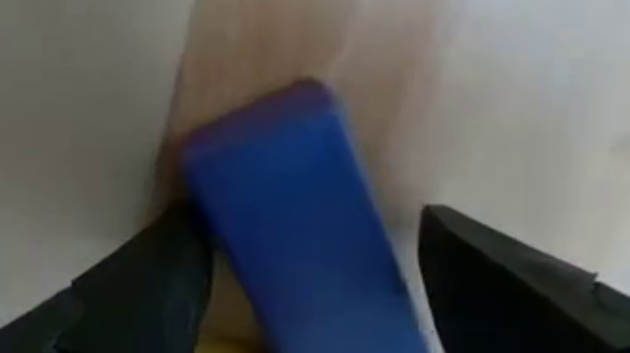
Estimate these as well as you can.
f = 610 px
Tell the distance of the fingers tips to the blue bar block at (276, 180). ~2.8 centimetres.
